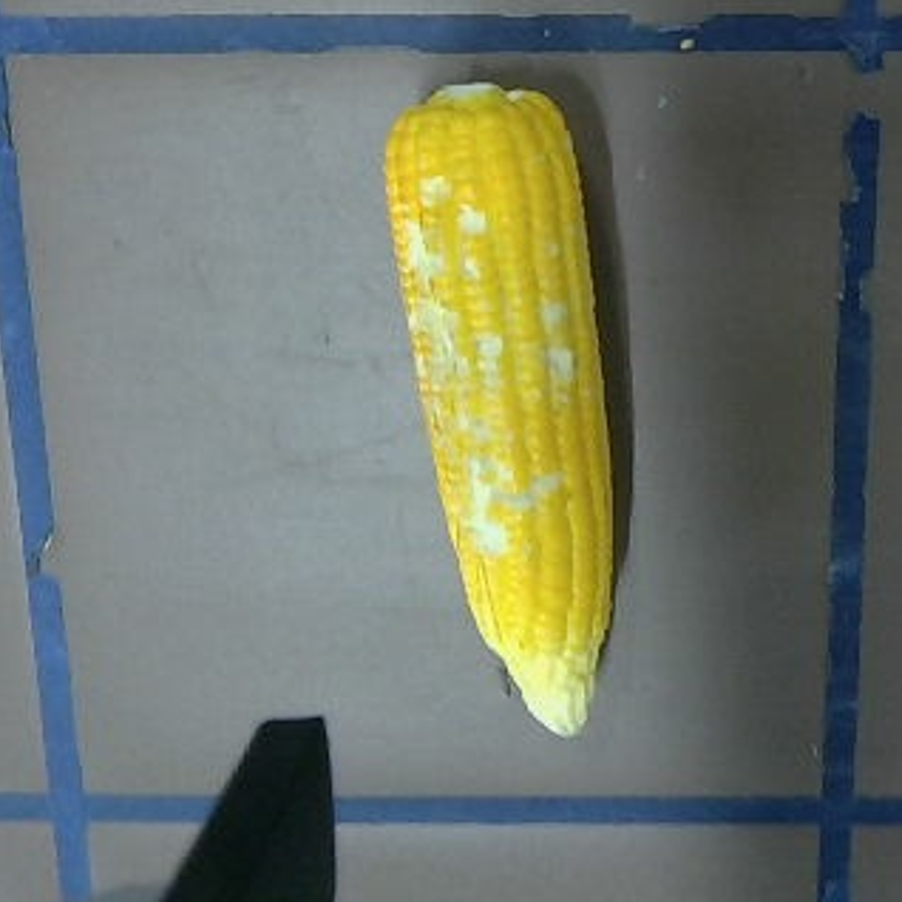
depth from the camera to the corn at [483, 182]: 31.8 centimetres
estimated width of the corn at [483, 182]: 4.6 centimetres
